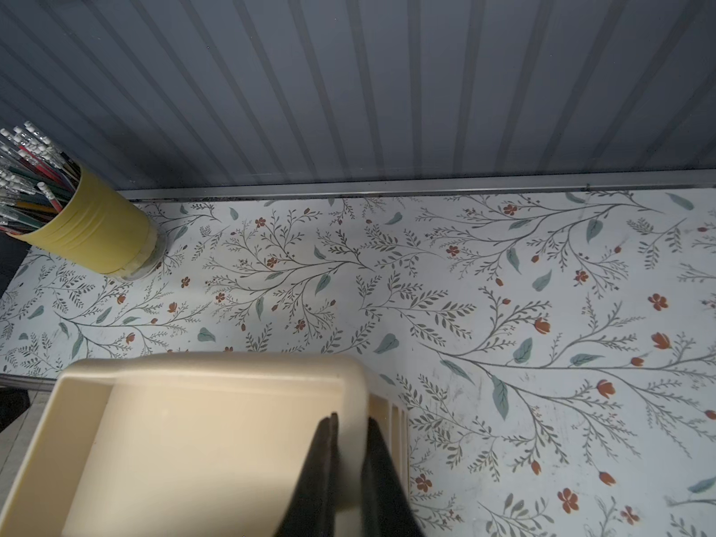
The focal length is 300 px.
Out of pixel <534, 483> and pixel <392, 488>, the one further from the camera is pixel <534, 483>.
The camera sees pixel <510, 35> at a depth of 28.8 centimetres.
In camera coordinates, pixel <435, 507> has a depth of 29.6 centimetres.
